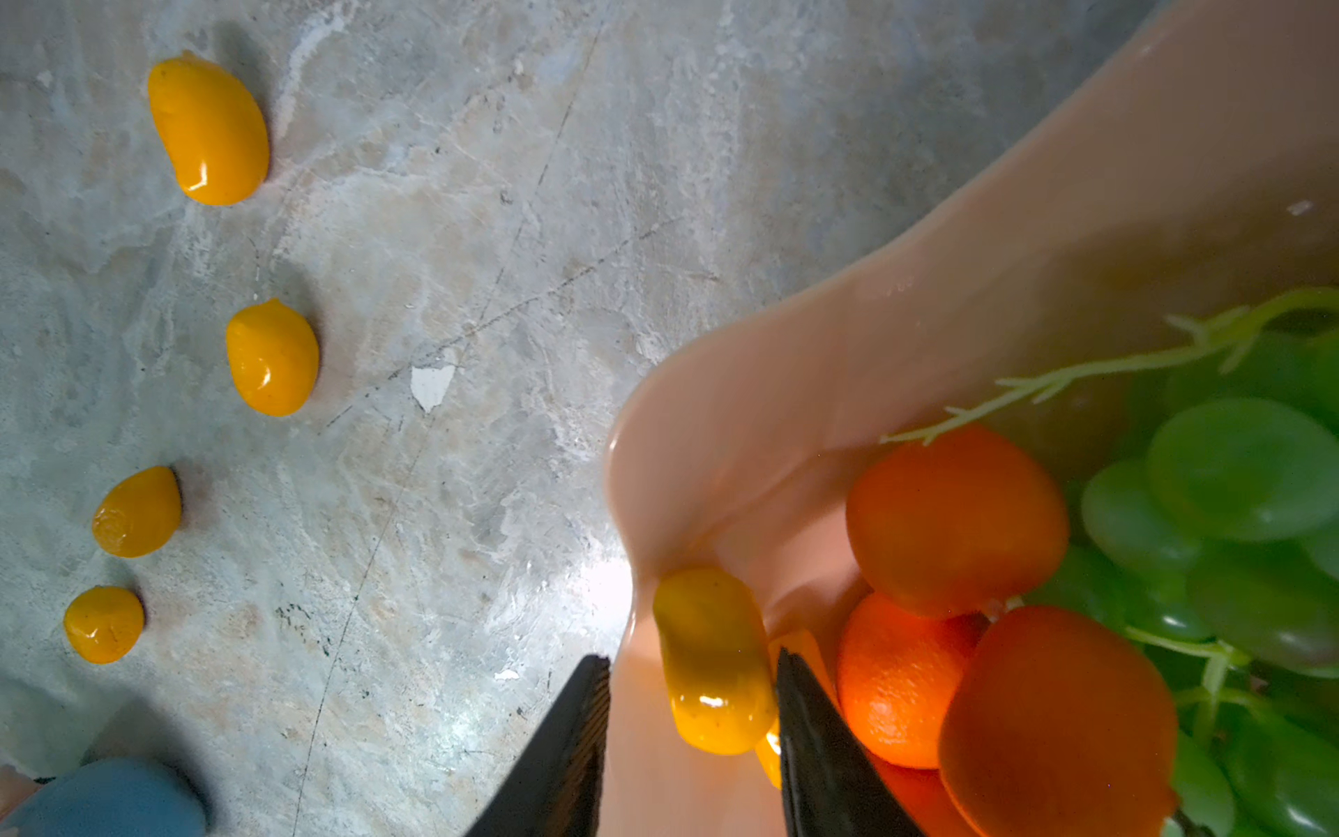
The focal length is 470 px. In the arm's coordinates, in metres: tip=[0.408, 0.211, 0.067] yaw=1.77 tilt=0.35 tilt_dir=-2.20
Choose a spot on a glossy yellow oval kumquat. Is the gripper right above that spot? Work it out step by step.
Glossy yellow oval kumquat: pixel (713, 672)
Where the gripper would land: (683, 680)
Error right in the picture ≈ 0.006 m
Error up in the picture ≈ 0.003 m
Picture right, in the arm's axes = (cos(yaw), sin(yaw)) = (cos(1.77), sin(1.77)) = (-0.198, 0.980)
Picture up, in the arm's axes = (-sin(yaw), cos(yaw)) = (-0.980, -0.198)
Move = error right × picture right + error up × picture up = 0.006 × (-0.198, 0.980) + 0.003 × (-0.980, -0.198) = (-0.004, 0.005) m
Target = tip + move = (0.408, 0.211) + (-0.004, 0.005) = (0.404, 0.216) m
Length of the move = √((-0.004)² + 0.005²) = 0.006 m
Lined up (within 0.02 m)? 0.006 < 0.02, so yes
